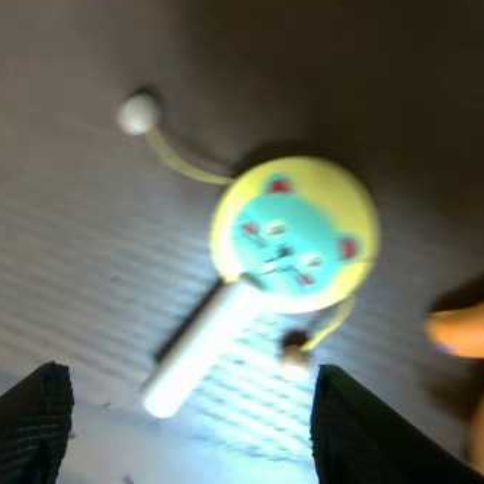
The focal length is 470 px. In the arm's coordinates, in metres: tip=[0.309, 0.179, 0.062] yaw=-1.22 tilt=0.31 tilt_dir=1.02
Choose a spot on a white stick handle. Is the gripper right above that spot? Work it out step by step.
White stick handle: pixel (204, 349)
Spot straight below the gripper: (220, 282)
Gap right in the picture ≈ -0.005 m
Gap up in the picture ≈ -0.025 m
Picture right, in the arm's axes = (cos(yaw), sin(yaw)) = (cos(-1.22), sin(-1.22)) = (0.344, -0.939)
Picture up, in the arm's axes = (-sin(yaw), cos(yaw)) = (0.939, 0.344)
Move = gap right · picture right + gap up · picture up = -0.005 · (0.344, -0.939) + (-0.025) · (0.939, 0.344) = (-0.025, -0.004) m
New position = tip + move = (0.309, 0.179) + (-0.025, -0.004) = (0.284, 0.175) m
Length of the move = √((-0.025)² + (-0.004)²) = 0.025 m
Lined up (within 0.02 m)? 0.025 ≥ 0.02, so no
